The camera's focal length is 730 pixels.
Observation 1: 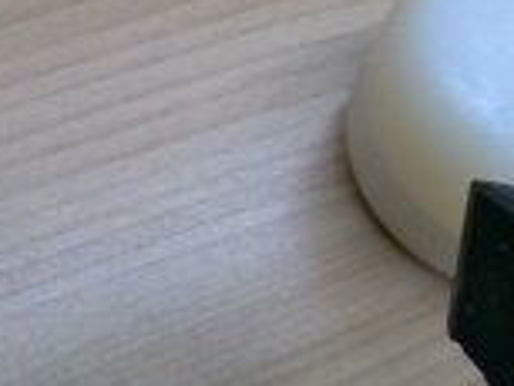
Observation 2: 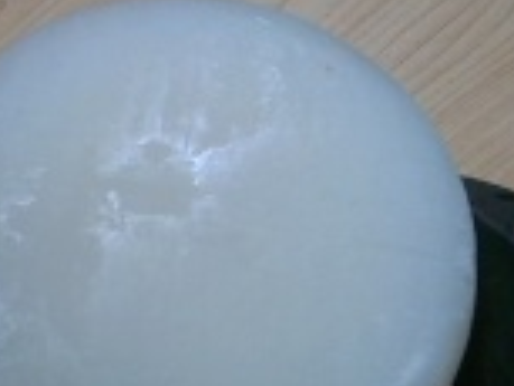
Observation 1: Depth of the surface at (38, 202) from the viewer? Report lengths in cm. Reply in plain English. Close to 13.7 cm.
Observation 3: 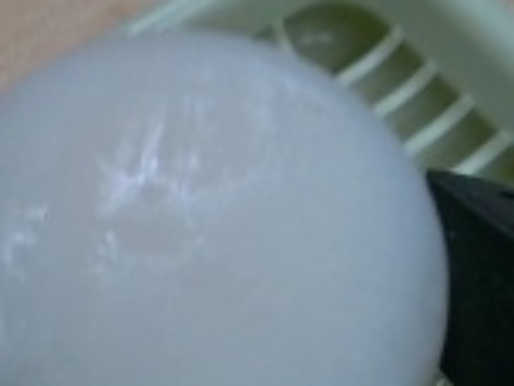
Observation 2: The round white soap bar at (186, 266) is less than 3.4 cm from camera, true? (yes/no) No
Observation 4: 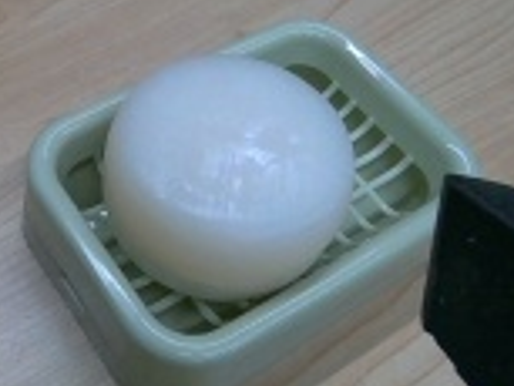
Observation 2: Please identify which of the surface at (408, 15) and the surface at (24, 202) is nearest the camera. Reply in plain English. The surface at (24, 202), I think.
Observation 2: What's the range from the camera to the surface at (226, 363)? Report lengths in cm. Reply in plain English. 6.2 cm or so.
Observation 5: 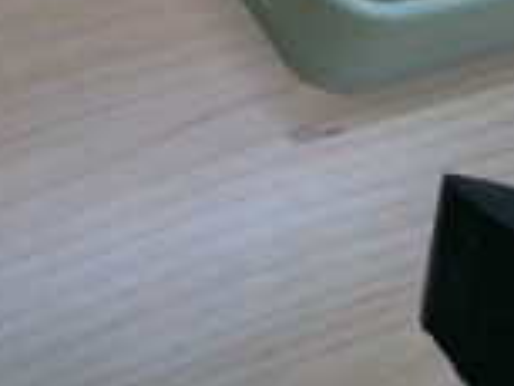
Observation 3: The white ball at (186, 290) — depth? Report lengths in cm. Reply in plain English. Approximately 6.7 cm.
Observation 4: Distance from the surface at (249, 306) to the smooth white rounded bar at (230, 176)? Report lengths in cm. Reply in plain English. I get 4.0 cm.
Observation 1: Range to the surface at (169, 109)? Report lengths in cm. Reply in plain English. It's roughly 15.6 cm from the lens.
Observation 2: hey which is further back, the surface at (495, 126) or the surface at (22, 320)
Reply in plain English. The surface at (495, 126) is deeper.
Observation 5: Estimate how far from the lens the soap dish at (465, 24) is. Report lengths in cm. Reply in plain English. Approximately 24.6 cm.
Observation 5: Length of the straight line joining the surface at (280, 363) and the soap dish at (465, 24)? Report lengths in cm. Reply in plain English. Best guess: 12.5 cm.
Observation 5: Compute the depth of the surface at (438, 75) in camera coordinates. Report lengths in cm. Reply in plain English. Roughly 26.4 cm.
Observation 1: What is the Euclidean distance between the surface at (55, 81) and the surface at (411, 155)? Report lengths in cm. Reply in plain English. My estimate is 7.4 cm.
